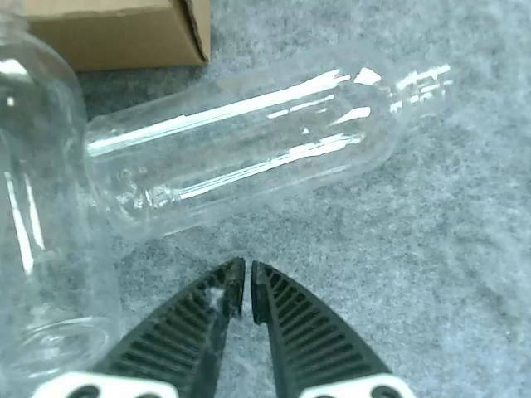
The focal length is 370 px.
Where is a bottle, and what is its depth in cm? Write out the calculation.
Pixel: (176, 162)
Endpoints: (94, 187), (448, 75)
Apparent size = √((448 − 94)² + (187 − 75)²) = 371 px
Real size ≈ 14.0 cm
Distance = focal length × real size ÷ apparent size = 370 × 14.0 ÷ 371 = 14.0 cm
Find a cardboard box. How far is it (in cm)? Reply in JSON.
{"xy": [98, 35], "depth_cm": 11.9}
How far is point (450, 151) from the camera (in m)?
0.138
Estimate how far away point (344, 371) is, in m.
0.080
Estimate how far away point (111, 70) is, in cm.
14.8
